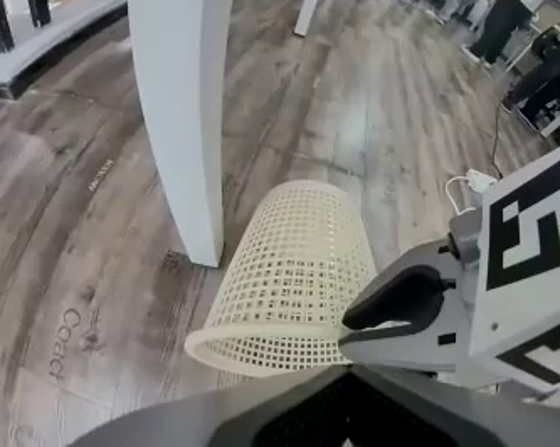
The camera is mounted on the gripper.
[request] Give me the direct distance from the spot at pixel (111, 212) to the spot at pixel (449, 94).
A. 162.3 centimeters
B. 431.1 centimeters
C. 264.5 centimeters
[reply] A
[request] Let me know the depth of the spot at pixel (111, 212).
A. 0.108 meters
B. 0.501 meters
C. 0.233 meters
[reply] B
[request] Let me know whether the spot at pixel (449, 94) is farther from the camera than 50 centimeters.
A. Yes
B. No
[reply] A
